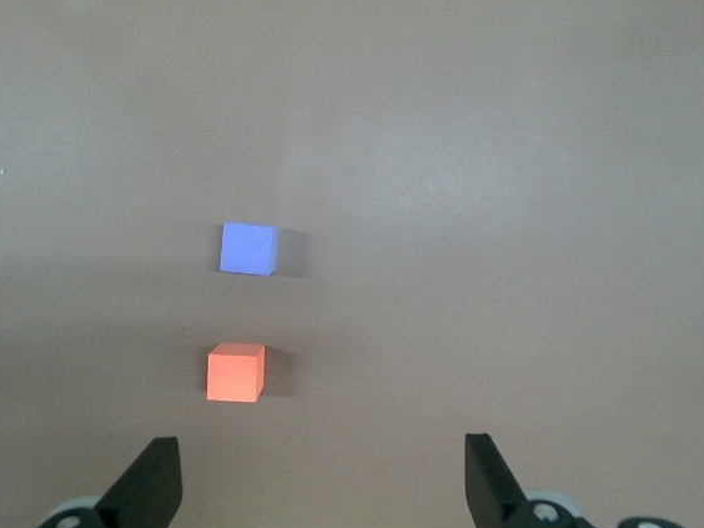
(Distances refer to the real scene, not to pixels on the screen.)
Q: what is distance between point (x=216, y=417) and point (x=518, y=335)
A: Approximately 44.1 cm
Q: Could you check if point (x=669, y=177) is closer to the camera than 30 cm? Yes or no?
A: No
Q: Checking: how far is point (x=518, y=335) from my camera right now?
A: Approximately 67.1 cm
